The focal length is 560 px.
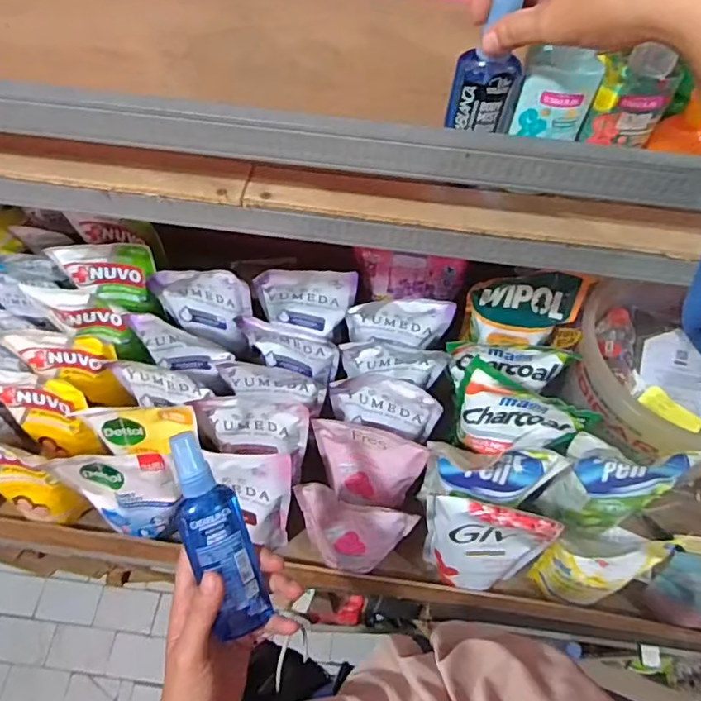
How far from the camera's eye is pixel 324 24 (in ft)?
1.747

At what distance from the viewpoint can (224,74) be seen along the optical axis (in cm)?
50.2

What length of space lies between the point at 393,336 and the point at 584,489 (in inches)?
11.59

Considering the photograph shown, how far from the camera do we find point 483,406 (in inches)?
25.48

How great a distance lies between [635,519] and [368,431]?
0.399 m

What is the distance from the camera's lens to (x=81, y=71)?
0.492m

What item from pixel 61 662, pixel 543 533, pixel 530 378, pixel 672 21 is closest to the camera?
pixel 672 21

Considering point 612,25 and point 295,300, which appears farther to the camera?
point 295,300

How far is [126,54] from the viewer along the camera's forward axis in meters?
0.508

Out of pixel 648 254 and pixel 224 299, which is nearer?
pixel 648 254

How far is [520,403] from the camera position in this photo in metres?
0.646

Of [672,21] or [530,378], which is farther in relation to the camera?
[530,378]

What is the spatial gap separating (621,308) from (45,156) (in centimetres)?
68.8

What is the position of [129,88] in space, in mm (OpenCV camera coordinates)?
(-194, -230, 488)

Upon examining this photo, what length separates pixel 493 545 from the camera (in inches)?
24.01

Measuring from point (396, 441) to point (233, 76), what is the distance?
1.299ft

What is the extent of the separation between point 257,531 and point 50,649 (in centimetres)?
104.8

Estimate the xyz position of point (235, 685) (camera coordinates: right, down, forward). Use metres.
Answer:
(-0.082, 0.239, 0.397)

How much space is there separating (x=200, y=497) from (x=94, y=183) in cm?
25.9

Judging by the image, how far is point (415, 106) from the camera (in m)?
0.500

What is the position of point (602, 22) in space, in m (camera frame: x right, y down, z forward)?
(0.124, -0.161, 0.273)

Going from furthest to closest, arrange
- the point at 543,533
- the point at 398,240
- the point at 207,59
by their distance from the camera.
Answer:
the point at 543,533 → the point at 207,59 → the point at 398,240

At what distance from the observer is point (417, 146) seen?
36.0cm
